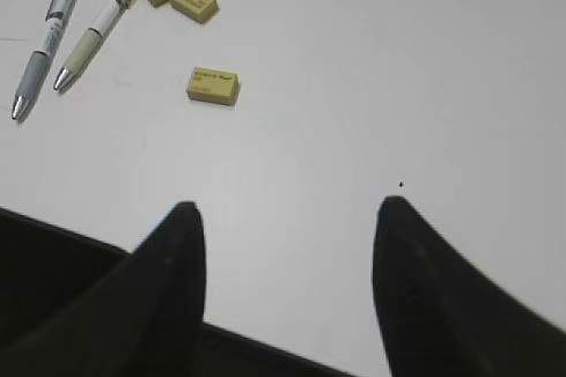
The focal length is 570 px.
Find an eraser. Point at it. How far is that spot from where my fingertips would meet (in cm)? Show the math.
Where the fingertips would meet: pixel (292, 245), depth ~ 12.1 cm
Eraser: pixel (217, 87), depth ~ 37.4 cm
Forward = object depth - fingertip depth = 37.4 - 12.1 = 25.3 cm
Right of the fingertips ~ -5.2 cm
Down from the fingertips ~ -5.1 cm
Distance = sqrt(forward**2 + right**2 + down**2) = sqrt(25.3**2 + (-5.2)**2 + (-5.1)**2) = 26.3 cm
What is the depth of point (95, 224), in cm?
33.8
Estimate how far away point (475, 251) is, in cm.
32.3
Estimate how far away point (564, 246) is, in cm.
32.4
